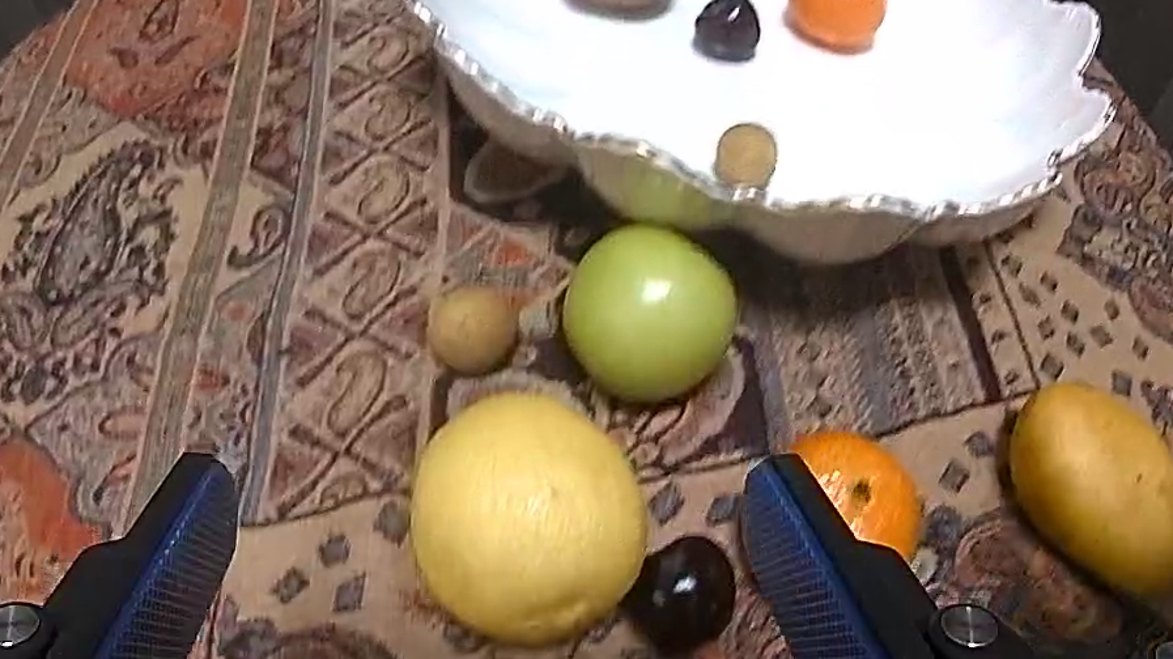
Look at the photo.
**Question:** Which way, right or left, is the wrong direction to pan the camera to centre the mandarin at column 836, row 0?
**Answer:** left

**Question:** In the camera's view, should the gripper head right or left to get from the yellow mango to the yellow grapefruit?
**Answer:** left

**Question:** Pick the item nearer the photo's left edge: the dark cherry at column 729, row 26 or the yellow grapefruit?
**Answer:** the yellow grapefruit

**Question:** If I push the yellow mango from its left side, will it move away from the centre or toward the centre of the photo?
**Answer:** away from the centre

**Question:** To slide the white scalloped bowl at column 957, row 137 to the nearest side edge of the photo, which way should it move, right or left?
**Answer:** right

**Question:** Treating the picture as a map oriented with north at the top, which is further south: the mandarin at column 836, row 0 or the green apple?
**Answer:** the green apple

